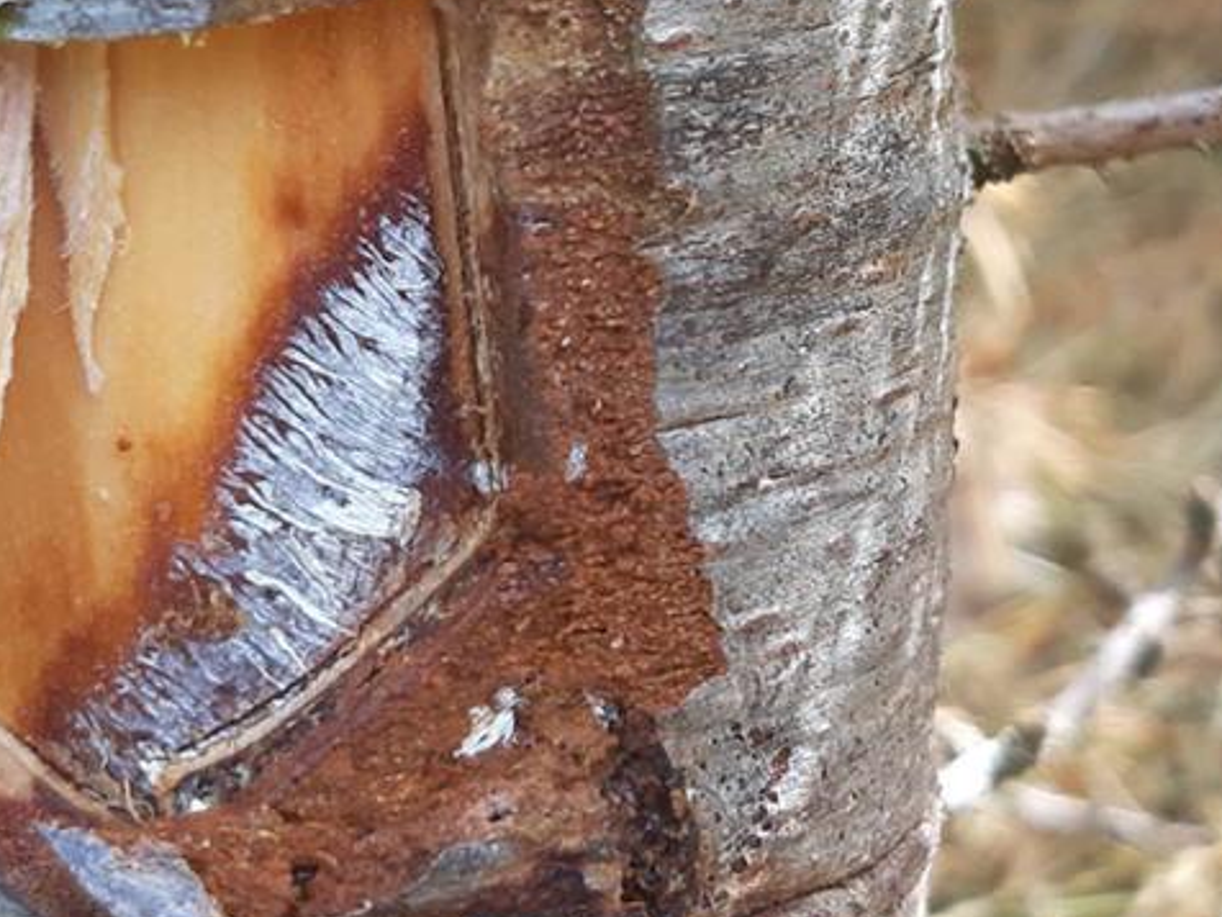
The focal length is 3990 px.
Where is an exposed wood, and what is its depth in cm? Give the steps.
Position in the image: (216, 384)
Edge pixels: (109, 784), (324, 14)
Size in pixels = sqrt((324 - 109)**2 + (784 - 14)**2) = 799 px
Physical size ~ 7.1 cm
Distance from the camera = focal length * physical size / size in pixels = 3990 * 7.1 / 799 = 35.5 cm
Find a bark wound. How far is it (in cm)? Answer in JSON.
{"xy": [489, 381], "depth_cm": 35.2}
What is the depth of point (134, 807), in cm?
35.7
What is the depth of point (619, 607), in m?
0.358
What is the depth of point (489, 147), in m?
0.343
